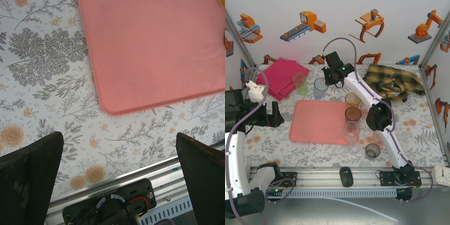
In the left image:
Give the 3D distance separating the surface at (38,195) and the tray located at (156,56).
A) 0.105 m
B) 0.057 m
C) 0.192 m
D) 0.353 m
D) 0.353 m
is the tray located at (156,56) closer than 0.6 m to the camera
A) Yes
B) No
A) Yes
Which one is more distant from the lens: the surface at (158,105) or the surface at (38,195)?
A) the surface at (158,105)
B) the surface at (38,195)
A) the surface at (158,105)
Is the surface at (123,160) nearer to the point the photo was taken from than the surface at (7,64)?
A) Yes
B) No
B) No
What's the depth of the surface at (123,141) in this frame?
A) 0.394 m
B) 0.601 m
A) 0.394 m
What's the distance to the surface at (27,21) from the camera position?
A) 0.133 m
B) 0.213 m
C) 0.342 m
D) 0.083 m
C) 0.342 m
depth of the surface at (57,212)
A) 0.385 m
B) 0.188 m
A) 0.385 m
